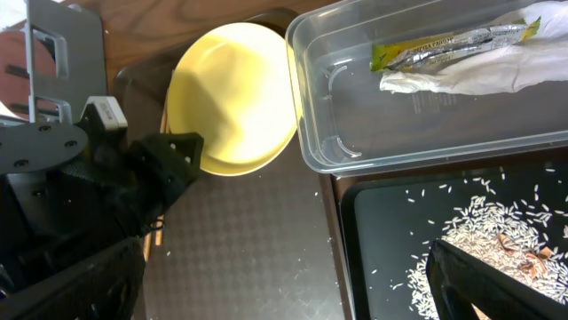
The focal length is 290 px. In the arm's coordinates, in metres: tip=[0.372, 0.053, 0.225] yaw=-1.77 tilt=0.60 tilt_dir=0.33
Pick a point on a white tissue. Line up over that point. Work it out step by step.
White tissue: at (506, 69)
Spot straight below the gripper: (352, 207)
Gap right in the image ≈ 0.138 m
Gap up in the image ≈ 0.128 m
Image right, in the arm's axes = (cos(yaw), sin(yaw)) = (cos(-1.77), sin(-1.77)) = (-0.198, -0.980)
Image up, in the arm's axes = (-sin(yaw), cos(yaw)) = (0.980, -0.198)
Move = gap right × image right + gap up × image up = 0.138 × (-0.198, -0.980) + 0.128 × (0.980, -0.198) = (0.098, -0.161) m
Goal = tip + move = (0.372, 0.053) + (0.098, -0.161) = (0.470, -0.108) m
Length of the move = √(0.098² + (-0.161)²) = 0.188 m
Lined up to begin with (within 0.02 m)? 0.188 ≥ 0.02, so no
